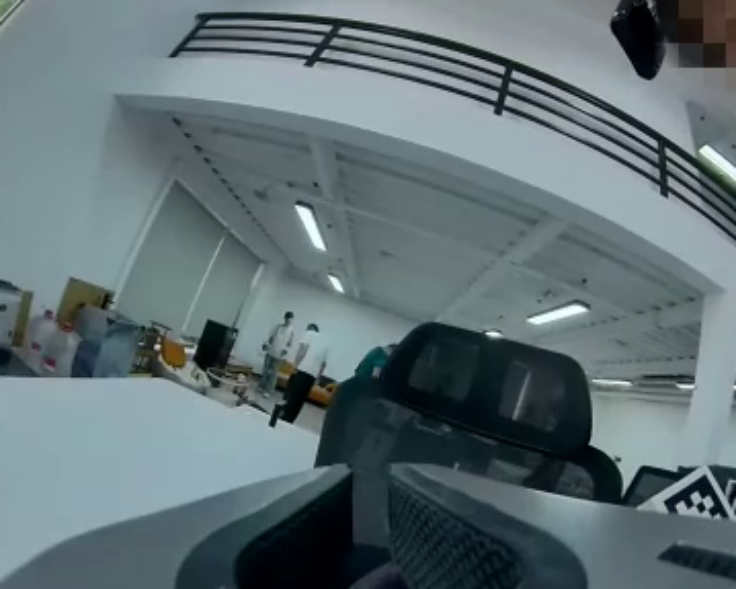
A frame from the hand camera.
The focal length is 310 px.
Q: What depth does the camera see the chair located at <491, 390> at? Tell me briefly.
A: Depth: 0.48 m.
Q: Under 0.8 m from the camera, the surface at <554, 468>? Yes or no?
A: Yes
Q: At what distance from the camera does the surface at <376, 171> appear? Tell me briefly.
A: Estimated at 2.57 m.
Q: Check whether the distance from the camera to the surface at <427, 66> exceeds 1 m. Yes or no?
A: Yes
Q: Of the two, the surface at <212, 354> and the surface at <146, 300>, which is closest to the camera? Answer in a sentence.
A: Pretty sure it's the surface at <146, 300>.
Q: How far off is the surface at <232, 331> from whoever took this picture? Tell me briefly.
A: Estimated at 4.54 m.
